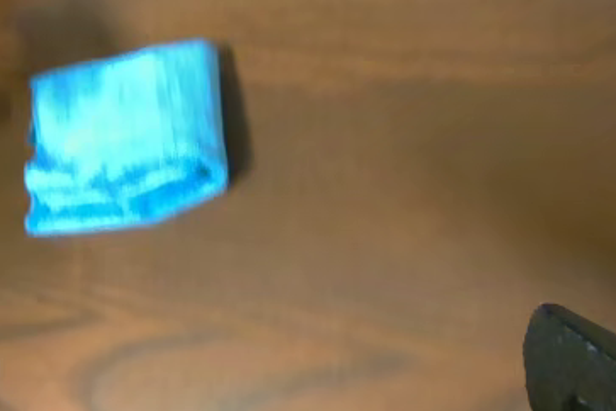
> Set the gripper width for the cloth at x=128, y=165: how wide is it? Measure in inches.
roughly 5.3 inches
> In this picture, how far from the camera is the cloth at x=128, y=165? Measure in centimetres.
Close to 36.6 centimetres.
